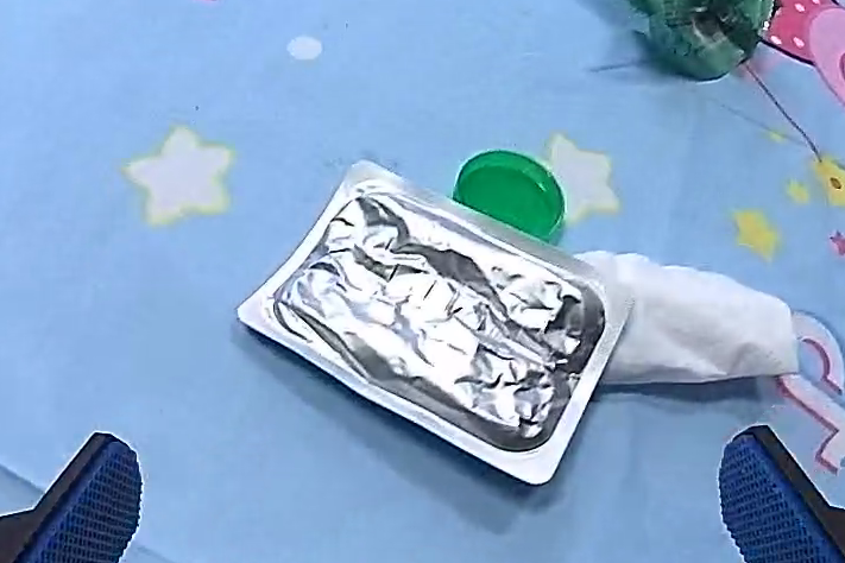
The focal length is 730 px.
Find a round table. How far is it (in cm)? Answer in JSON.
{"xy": [4, 183], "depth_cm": 21.0}
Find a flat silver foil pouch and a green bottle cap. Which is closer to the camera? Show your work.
Flat silver foil pouch: at (437, 326), depth ≈ 20.0 cm
Green bottle cap: at (509, 191), depth ≈ 24.5 cm
Compare the depths: 20.0 < 24.5
Closer: flat silver foil pouch
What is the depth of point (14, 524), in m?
0.08
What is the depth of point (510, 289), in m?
0.20
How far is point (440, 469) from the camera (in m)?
0.19
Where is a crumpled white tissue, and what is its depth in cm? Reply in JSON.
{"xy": [693, 331], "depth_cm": 21.4}
